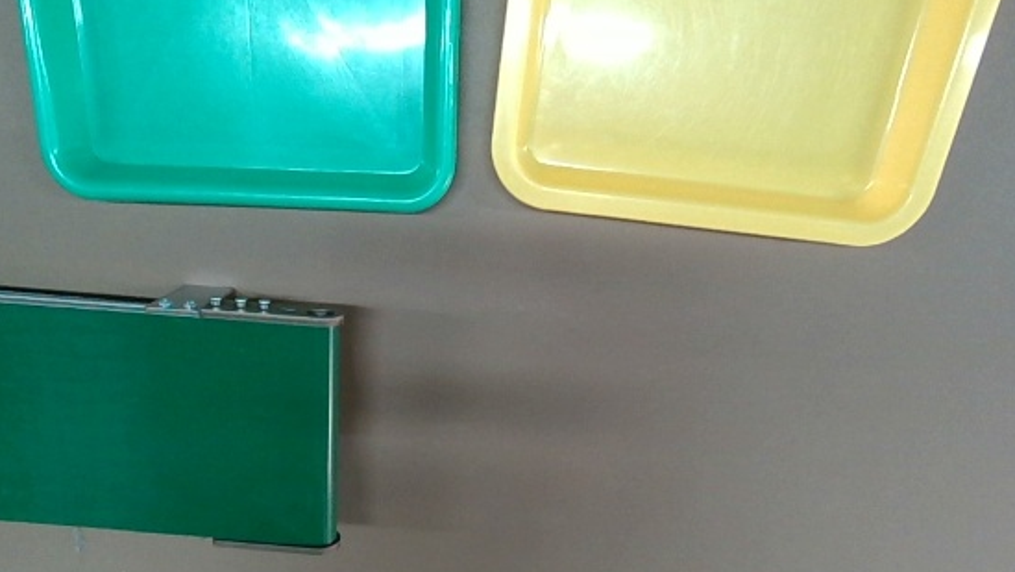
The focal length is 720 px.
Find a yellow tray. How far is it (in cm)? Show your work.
Location: (757, 87)
Edges: (498, 93), (966, 93)
Apparent size = 966 - 498 = 468 px
Real size: about 26.4 cm
Distance from the camera = focal length * real size / apparent size = 720 * 26.4 / 468 = 40.6 cm
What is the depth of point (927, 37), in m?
0.41
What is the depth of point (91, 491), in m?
0.46
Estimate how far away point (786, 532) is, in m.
0.53
